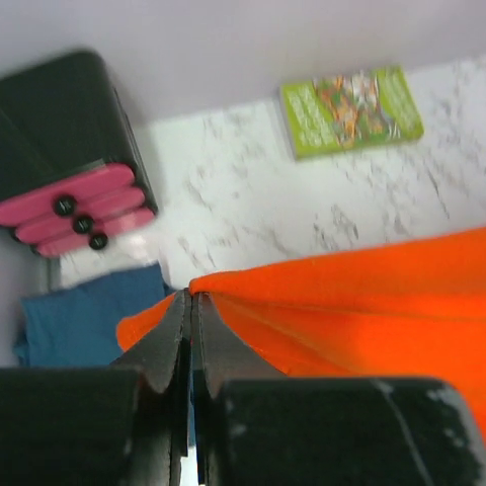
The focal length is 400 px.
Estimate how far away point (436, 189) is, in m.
0.590
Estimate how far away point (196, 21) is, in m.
0.524
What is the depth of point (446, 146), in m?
0.613
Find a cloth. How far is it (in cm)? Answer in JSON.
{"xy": [72, 323], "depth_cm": 53.5}
